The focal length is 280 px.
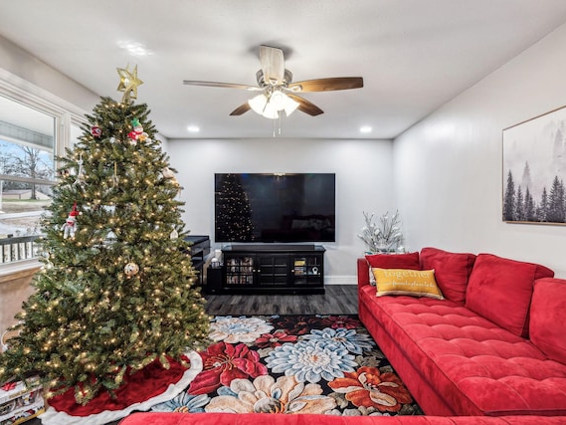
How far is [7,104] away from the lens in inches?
85.2

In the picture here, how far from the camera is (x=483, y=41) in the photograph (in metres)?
2.01

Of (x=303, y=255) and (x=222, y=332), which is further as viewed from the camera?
(x=303, y=255)

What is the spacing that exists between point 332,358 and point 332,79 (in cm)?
225

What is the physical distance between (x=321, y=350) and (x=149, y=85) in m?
3.00

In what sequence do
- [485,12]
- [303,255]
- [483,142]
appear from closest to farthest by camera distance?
[485,12] → [483,142] → [303,255]

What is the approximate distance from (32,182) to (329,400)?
9.55 ft

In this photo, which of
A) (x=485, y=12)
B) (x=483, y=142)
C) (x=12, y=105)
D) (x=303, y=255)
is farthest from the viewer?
(x=303, y=255)

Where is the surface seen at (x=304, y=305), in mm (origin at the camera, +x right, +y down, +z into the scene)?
(297, 1260, 3816)

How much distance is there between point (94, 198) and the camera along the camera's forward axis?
1958 millimetres

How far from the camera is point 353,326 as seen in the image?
3063 mm

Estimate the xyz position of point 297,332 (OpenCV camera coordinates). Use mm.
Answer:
(156, 1267, 2951)

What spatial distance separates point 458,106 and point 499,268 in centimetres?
179

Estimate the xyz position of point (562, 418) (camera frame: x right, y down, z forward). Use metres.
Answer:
(1.05, 0.77, 1.05)

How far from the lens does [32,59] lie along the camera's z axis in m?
2.25

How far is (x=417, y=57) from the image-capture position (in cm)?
223

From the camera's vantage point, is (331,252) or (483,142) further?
(331,252)

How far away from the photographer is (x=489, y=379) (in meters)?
1.35

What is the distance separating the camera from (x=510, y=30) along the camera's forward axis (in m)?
1.89

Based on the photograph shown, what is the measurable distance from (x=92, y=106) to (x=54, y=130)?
52 cm

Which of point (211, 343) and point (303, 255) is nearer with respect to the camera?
point (211, 343)

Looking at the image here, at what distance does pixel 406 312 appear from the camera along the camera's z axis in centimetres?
222

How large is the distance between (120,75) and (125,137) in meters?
0.44
